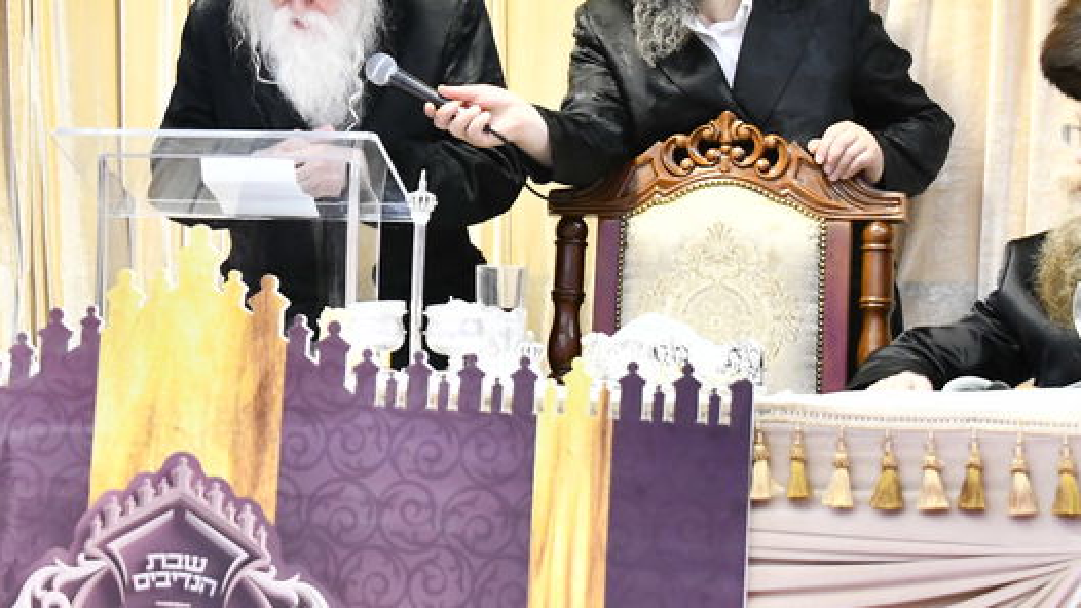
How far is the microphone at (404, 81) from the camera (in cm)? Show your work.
Opposite edges: (361, 69), (443, 98)
Real size across the line of sight ≈ 13.3 cm
Apparent size = sqrt((443 - 361)^2 + (98 - 69)^2) = 87 px
Focal length ≈ 3520 px
Distance = focal length * real size / apparent size = 3520 * 13.3 / 87 = 538.1 cm
